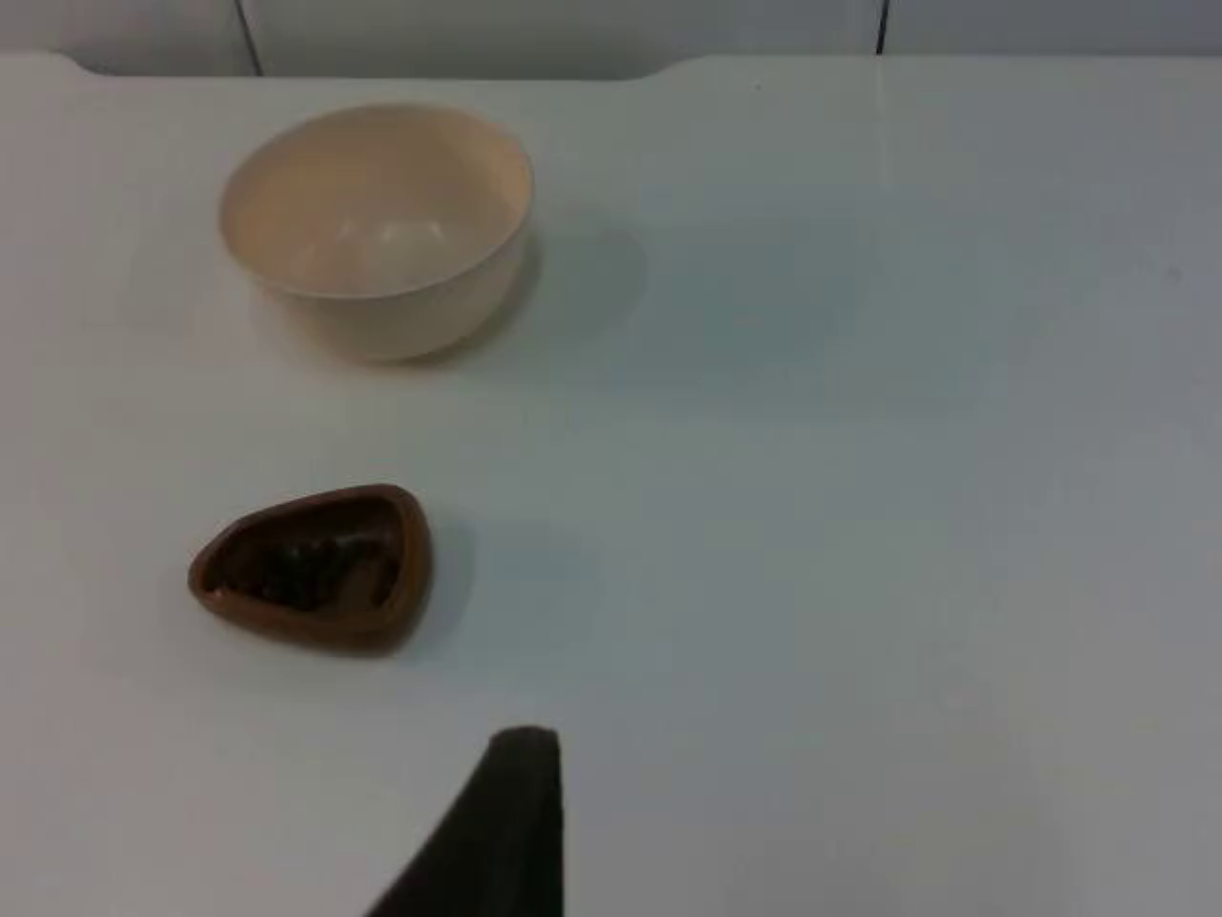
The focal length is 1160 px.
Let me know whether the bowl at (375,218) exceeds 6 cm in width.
yes
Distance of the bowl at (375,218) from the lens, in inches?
Looks like 24 in.
